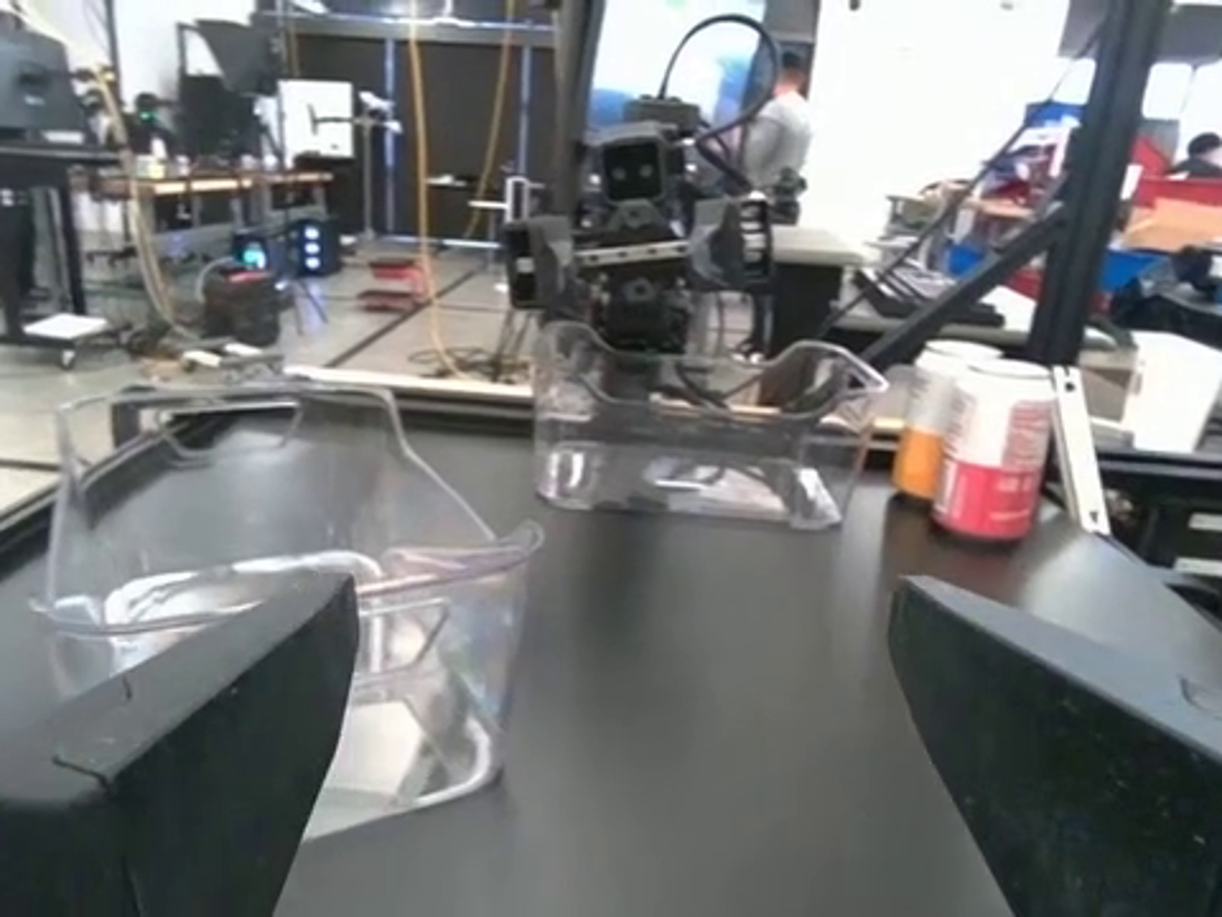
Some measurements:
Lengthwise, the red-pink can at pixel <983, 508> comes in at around 0.129 m.
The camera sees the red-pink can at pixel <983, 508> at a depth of 0.597 m.
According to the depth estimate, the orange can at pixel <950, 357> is 0.642 m from the camera.
